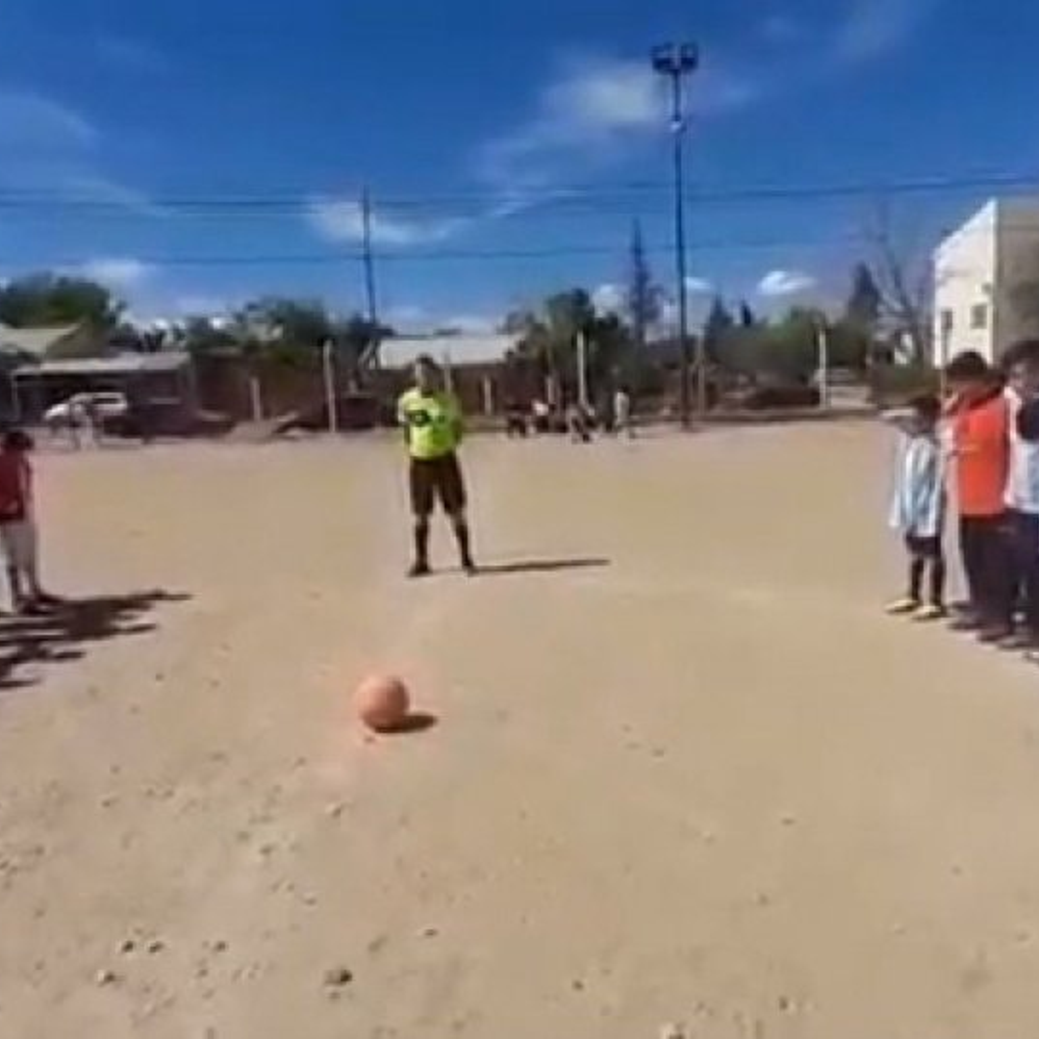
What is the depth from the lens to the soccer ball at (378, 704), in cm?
595.3
